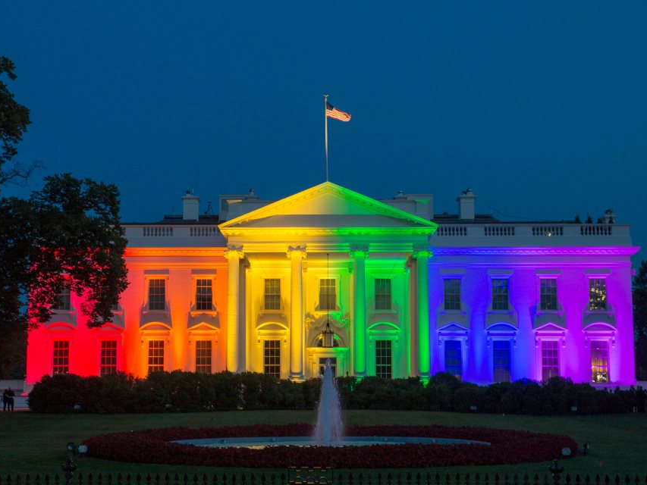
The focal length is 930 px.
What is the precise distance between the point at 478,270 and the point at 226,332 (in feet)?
46.1

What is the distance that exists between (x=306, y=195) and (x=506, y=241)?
39.0 ft

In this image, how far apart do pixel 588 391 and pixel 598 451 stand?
16.0m

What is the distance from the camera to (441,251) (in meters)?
51.1

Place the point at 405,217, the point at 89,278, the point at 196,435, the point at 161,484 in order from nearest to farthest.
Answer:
the point at 161,484
the point at 196,435
the point at 89,278
the point at 405,217

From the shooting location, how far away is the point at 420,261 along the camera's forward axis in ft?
154

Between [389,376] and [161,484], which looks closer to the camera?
[161,484]

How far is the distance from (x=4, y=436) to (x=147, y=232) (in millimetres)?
24937

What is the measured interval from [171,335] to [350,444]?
3022 centimetres

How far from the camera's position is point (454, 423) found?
3126 centimetres

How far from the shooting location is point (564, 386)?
126 ft

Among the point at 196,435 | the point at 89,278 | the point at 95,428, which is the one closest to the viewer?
the point at 196,435

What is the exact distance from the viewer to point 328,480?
15.0 m

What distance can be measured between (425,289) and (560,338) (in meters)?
8.99

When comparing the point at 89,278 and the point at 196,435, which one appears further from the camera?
the point at 89,278

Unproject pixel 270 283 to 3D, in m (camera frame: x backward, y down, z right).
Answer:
(-49.99, 2.21, -2.84)

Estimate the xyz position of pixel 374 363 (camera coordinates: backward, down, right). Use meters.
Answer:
(-48.20, 6.24, 2.62)

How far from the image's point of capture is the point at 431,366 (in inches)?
1959

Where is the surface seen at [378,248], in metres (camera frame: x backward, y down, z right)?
(-47.07, 0.29, 2.75)

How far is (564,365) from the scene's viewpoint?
1971 inches

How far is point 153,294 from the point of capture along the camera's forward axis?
167 ft

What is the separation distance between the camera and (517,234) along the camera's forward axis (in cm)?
5172

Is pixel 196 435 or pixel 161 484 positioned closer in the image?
pixel 161 484
